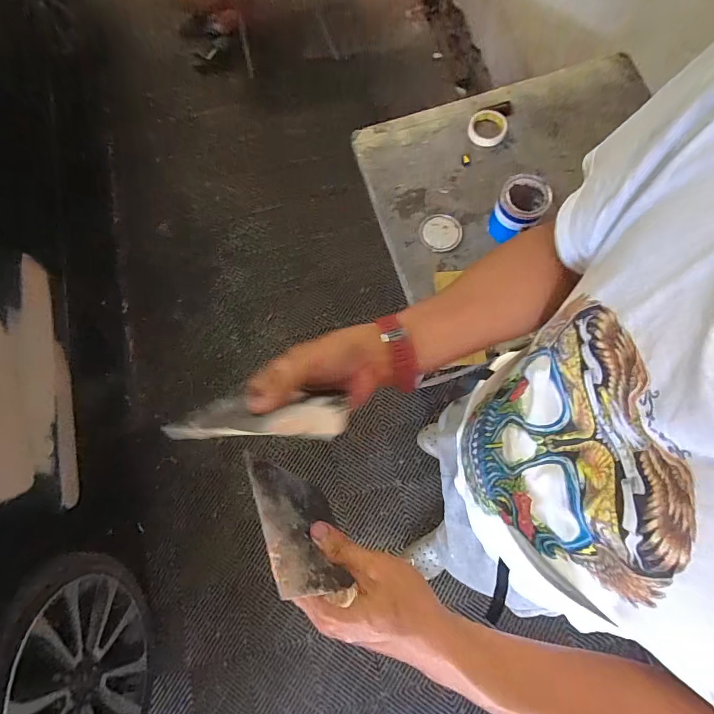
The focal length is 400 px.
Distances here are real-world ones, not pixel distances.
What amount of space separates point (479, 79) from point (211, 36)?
1.31 metres

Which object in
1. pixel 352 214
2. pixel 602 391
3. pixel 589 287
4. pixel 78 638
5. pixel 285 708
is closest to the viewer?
pixel 602 391

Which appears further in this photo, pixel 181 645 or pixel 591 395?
pixel 181 645

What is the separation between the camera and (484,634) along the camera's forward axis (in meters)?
0.31

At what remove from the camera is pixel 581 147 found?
1009 millimetres

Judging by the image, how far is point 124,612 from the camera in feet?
3.92

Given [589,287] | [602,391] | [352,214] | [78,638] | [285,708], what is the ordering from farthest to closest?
1. [352,214]
2. [285,708]
3. [78,638]
4. [589,287]
5. [602,391]

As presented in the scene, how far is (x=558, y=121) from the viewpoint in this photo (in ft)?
3.30

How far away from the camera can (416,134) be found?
3.419ft

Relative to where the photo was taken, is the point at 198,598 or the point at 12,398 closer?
the point at 12,398

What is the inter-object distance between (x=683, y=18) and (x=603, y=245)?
51.73 inches

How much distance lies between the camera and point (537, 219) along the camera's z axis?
87.3cm

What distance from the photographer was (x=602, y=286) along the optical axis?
0.29 metres

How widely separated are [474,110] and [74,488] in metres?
1.50

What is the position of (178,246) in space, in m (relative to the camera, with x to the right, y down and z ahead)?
(-0.738, -0.455, 1.670)

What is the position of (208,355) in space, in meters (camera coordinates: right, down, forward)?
(-0.588, -0.005, 1.598)

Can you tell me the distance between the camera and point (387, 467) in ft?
4.72

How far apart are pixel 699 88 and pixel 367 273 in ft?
4.77

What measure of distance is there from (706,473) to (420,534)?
1292 mm

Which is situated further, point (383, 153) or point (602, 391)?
point (383, 153)

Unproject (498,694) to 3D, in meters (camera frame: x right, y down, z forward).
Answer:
(0.099, 0.237, 0.283)

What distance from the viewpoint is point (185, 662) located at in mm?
1344

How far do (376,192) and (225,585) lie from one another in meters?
1.39
